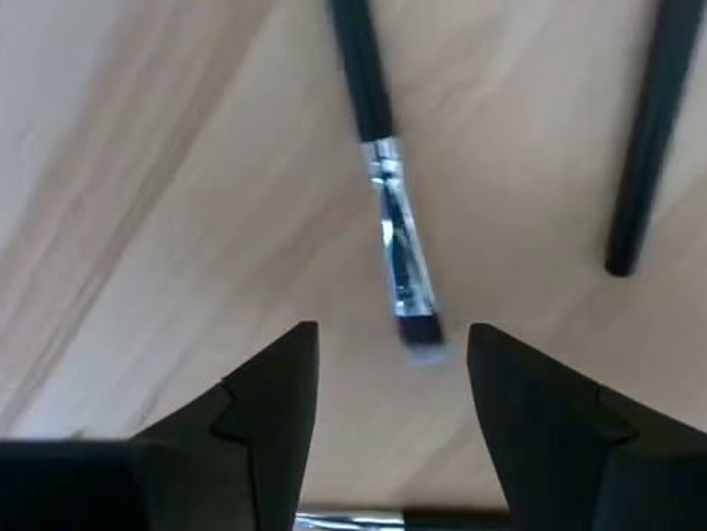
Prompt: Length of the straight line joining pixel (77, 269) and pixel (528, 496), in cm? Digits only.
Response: 10.9

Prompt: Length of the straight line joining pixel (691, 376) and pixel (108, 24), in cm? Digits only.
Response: 15.8

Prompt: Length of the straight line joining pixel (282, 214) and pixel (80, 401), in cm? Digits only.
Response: 7.6

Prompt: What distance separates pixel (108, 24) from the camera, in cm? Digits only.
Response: 9.9

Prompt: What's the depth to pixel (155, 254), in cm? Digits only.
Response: 11.4

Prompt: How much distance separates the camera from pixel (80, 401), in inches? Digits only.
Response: 5.0

